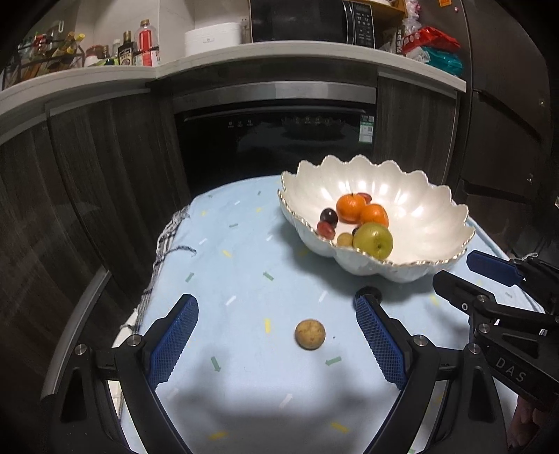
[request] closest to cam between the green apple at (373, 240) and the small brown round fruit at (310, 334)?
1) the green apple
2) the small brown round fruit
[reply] 2)
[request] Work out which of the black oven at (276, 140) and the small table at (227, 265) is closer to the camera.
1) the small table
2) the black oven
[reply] 1)
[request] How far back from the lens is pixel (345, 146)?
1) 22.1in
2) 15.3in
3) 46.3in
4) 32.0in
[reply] 1)
